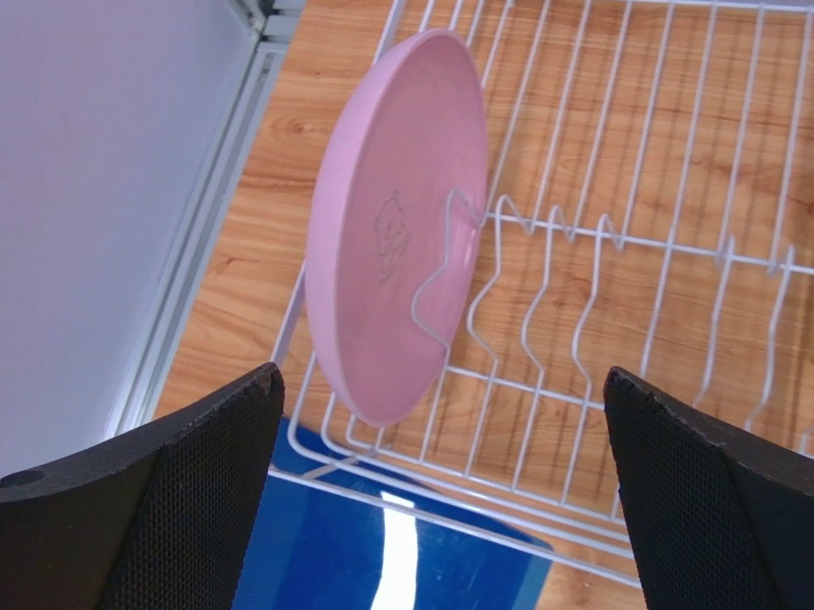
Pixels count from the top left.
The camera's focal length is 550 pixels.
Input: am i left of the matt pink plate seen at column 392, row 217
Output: Nope.
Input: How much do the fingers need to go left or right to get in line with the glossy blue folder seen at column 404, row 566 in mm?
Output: 25mm left, approximately.
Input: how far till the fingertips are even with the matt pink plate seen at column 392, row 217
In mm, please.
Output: The matt pink plate seen at column 392, row 217: 137mm.
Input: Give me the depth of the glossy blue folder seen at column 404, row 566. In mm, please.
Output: It's roughly 349mm from the lens.
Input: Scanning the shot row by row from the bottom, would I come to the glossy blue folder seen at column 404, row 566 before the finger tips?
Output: Yep.
